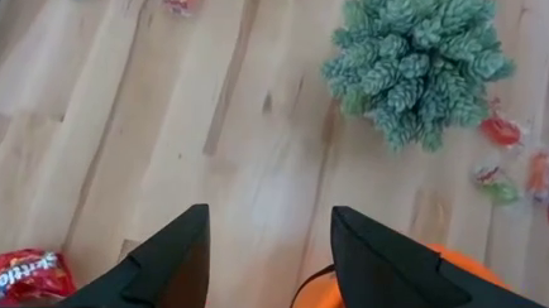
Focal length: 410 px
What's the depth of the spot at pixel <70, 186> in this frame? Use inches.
The camera is 13.9 in from the spot at pixel <70, 186>.

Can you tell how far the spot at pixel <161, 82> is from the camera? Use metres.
The spot at pixel <161, 82> sits about 0.387 m away.

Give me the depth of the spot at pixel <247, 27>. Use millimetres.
The spot at pixel <247, 27> sits about 419 mm away.

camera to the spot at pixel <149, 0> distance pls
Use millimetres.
I'd say 398 mm.

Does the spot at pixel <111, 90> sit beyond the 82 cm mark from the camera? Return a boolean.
false

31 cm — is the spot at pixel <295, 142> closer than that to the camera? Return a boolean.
false

